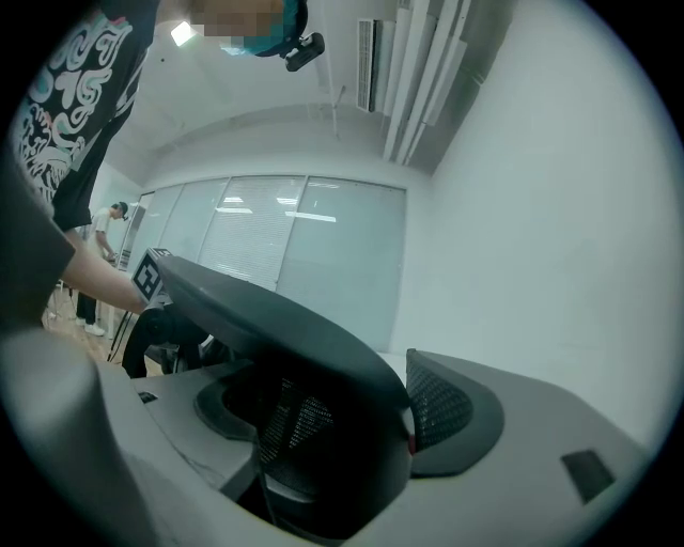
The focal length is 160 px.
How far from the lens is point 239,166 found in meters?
1.721

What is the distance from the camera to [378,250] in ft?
4.775

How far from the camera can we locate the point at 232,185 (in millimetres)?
1692

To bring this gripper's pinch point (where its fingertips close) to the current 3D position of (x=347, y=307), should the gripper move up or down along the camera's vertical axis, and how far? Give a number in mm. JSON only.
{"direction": "down", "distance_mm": 250}

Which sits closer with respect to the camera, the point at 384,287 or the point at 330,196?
the point at 384,287

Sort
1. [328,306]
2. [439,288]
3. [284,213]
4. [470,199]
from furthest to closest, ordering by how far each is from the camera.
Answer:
[284,213]
[328,306]
[439,288]
[470,199]

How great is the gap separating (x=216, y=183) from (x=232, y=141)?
0.831 m

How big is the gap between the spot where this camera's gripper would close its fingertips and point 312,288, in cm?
134.5

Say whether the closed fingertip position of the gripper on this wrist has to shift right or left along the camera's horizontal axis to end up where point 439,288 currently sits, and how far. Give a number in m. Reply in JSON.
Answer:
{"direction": "right", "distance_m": 0.797}

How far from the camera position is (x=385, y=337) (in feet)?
4.350

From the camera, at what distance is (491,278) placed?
0.654 m

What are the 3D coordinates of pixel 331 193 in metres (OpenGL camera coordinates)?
(-0.098, 0.819, -1.580)

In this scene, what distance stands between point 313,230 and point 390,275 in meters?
0.838

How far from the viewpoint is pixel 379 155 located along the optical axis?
1.635 m

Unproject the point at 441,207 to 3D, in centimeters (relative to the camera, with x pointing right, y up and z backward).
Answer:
(92.8, 59.8, -129.1)

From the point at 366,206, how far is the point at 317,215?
1.600ft

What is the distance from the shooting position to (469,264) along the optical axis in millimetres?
850

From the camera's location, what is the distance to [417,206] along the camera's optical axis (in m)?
1.501

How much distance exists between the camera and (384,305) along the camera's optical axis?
137.3 cm

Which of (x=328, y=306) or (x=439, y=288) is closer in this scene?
(x=439, y=288)

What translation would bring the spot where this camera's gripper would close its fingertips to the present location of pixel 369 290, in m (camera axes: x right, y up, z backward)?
(0.253, -0.102, -1.293)

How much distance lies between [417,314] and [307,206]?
4.848ft

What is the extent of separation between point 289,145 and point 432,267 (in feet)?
7.310

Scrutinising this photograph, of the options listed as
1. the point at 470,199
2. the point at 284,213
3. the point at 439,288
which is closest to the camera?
the point at 470,199

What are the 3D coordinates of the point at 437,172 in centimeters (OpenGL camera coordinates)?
(101.2, 105.2, -139.0)

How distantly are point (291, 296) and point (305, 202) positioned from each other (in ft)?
3.159

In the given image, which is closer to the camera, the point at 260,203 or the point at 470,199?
the point at 470,199
